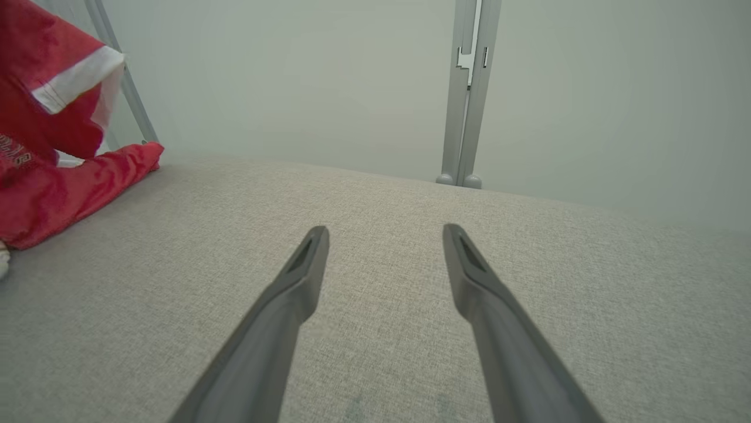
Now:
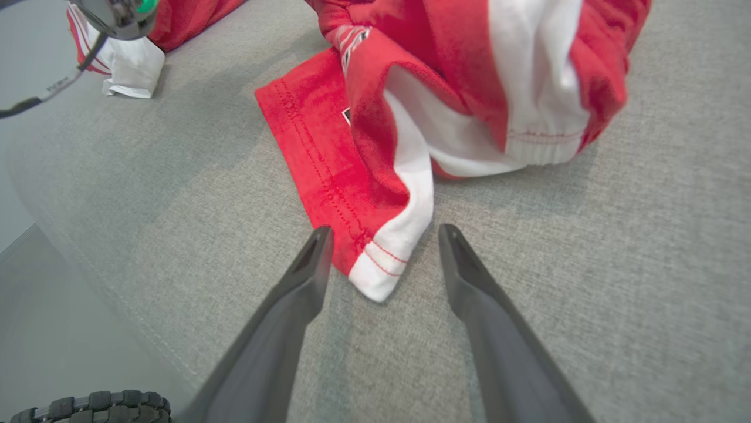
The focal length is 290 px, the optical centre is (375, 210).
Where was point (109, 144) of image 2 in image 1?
out of view
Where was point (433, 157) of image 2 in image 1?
out of view
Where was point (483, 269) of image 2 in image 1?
on the gripper
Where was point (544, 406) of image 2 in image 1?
on the gripper
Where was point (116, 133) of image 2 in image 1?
out of view
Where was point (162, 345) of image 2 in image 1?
out of view
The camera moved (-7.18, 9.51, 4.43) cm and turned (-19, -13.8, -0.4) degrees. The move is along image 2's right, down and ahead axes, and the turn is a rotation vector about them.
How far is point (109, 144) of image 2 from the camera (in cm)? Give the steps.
Match in image 1: out of view, so can't triangulate
Depth ~ 23.9 cm
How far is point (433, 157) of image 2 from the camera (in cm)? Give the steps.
Match in image 1: out of view, so can't triangulate
Depth ~ 11.2 cm
